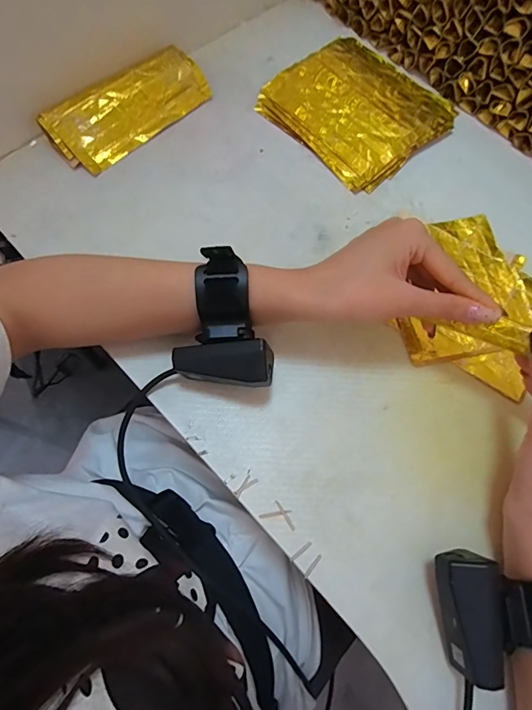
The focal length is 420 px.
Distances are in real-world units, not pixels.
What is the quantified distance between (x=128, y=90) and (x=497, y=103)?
1.180ft

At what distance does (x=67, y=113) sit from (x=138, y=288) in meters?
0.215

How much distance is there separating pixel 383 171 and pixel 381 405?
22.6cm

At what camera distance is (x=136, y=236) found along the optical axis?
14.45 inches

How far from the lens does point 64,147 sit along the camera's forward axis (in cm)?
38.7

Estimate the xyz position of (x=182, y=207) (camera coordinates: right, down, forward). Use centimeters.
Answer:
(-7.5, -13.3, 38.1)

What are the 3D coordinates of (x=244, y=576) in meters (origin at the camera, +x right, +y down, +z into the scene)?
(-0.018, 0.190, 0.362)

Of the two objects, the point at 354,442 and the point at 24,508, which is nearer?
the point at 24,508

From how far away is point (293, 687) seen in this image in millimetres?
378

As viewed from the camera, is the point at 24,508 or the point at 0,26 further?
the point at 0,26

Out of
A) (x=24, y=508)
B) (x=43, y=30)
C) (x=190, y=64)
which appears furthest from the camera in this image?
(x=190, y=64)

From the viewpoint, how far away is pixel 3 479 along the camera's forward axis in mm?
290

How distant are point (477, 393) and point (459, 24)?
1.145 feet

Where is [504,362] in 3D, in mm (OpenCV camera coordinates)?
(198, 6, 351)

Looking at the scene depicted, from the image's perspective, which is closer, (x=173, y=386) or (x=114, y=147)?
(x=173, y=386)

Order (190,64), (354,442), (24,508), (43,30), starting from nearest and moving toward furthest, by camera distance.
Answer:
(24,508)
(354,442)
(43,30)
(190,64)

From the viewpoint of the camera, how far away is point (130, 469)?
0.407 metres

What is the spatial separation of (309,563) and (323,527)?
2.6cm

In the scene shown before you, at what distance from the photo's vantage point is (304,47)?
46.7 centimetres

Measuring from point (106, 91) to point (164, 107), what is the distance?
53 mm

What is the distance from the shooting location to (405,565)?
29.3cm

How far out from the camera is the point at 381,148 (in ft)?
1.320

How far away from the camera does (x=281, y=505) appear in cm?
30.4
